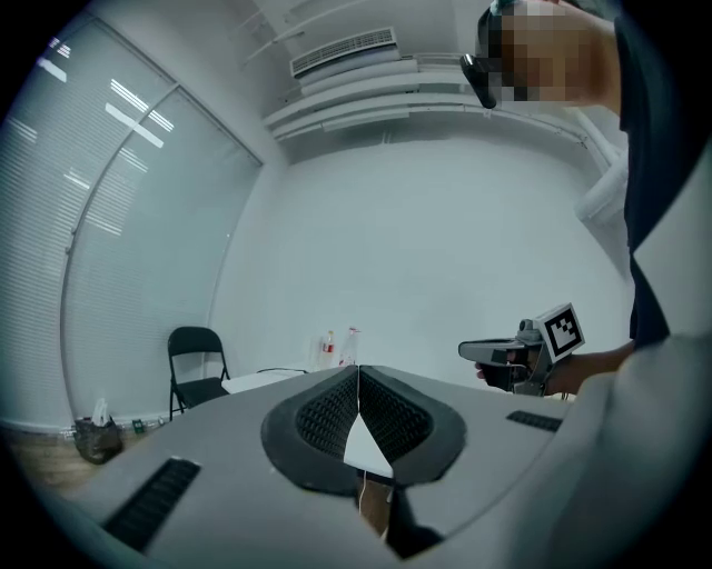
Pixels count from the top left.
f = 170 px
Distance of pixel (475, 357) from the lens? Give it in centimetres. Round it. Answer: 21
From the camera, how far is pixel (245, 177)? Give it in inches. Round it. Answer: 49
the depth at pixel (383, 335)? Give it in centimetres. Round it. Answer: 93
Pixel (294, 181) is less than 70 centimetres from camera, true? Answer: Nope
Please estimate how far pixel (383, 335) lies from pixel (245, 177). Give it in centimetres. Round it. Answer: 179
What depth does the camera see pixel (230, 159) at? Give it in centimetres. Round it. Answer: 106
